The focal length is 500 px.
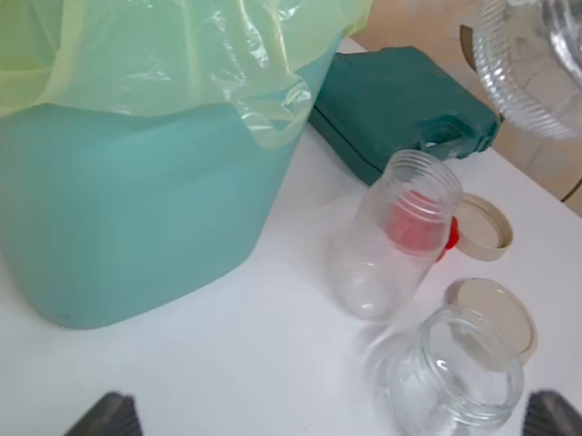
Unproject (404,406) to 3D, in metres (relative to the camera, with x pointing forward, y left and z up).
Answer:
(0.372, -0.083, -0.123)

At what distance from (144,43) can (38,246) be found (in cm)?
16.2

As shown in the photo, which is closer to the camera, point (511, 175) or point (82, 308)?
point (82, 308)

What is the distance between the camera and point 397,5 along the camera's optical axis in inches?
31.91

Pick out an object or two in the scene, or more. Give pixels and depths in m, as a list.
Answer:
- tall jar (392, 247): 0.381 m
- held jar (546, 40): 0.180 m

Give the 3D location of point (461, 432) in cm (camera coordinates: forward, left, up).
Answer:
(34.8, -11.7, -13.2)

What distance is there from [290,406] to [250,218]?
125 mm

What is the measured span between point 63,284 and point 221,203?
0.340 feet

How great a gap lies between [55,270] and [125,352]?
0.261 ft

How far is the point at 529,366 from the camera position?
0.449 m

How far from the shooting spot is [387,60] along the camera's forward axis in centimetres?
65.5

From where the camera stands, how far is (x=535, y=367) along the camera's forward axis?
17.68 inches

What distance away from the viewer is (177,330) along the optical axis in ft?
1.264

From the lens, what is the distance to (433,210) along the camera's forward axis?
0.355 m

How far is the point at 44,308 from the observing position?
351mm

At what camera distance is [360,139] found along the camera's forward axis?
53.7 cm

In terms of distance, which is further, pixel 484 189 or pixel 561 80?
pixel 484 189

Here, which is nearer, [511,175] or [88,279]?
[88,279]
